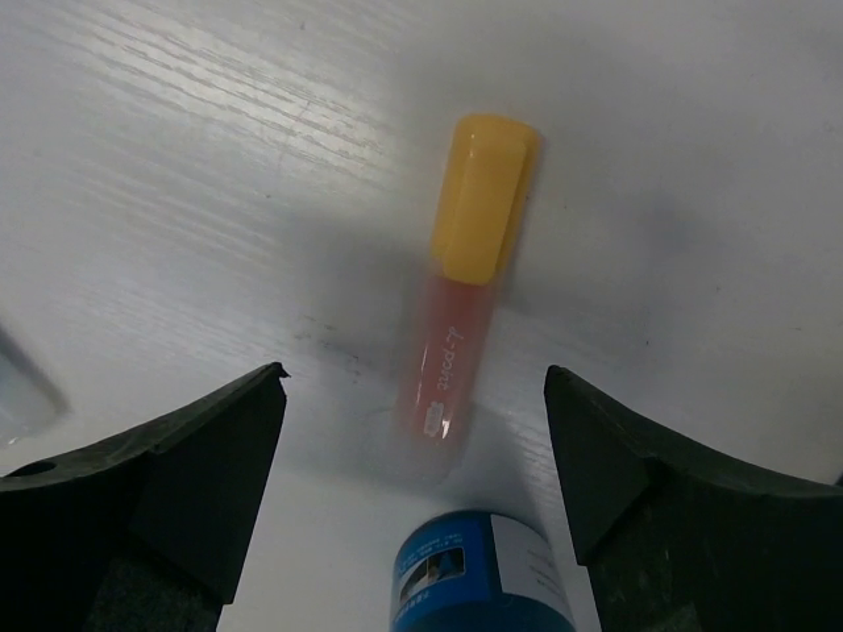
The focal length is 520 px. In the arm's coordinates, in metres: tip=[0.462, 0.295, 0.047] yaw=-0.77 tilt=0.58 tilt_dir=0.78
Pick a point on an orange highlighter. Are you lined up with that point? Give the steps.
Orange highlighter: pixel (456, 329)
Where the gripper would land: (414, 355)
Error right in the picture ≈ 0.013 m
Error up in the picture ≈ 0.011 m
Picture right, in the arm's axes = (cos(yaw), sin(yaw)) = (cos(-0.77), sin(-0.77)) = (0.718, -0.696)
Picture up, in the arm's axes = (-sin(yaw), cos(yaw)) = (0.696, 0.718)
Move = error right · picture right + error up · picture up = 0.013 · (0.718, -0.696) + 0.011 · (0.696, 0.718) = (0.017, -0.001) m
Goal = tip + move = (0.462, 0.295) + (0.017, -0.001) = (0.479, 0.294) m
Length of the move = √(0.017² + (-0.001)²) = 0.017 m
Lined up (within 0.02 m)? 0.017 < 0.02, so yes
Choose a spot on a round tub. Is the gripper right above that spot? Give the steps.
Round tub: pixel (481, 573)
Where the gripper would land: (414, 355)
Error right in the picture ≈ 0.022 m
Error up in the picture ≈ -0.067 m
Picture right, in the arm's axes = (cos(yaw), sin(yaw)) = (cos(-0.77), sin(-0.77)) = (0.718, -0.696)
Picture up, in the arm's axes = (-sin(yaw), cos(yaw)) = (0.696, 0.718)
Move = error right · picture right + error up · picture up = 0.022 · (0.718, -0.696) + (-0.067) · (0.696, 0.718) = (-0.031, -0.063) m
Goal = tip + move = (0.462, 0.295) + (-0.031, -0.063) = (0.431, 0.232) m
Length of the move = √((-0.031)² + (-0.063)²) = 0.070 m
Lined up (within 0.02 m)? 0.070 ≥ 0.02, so no
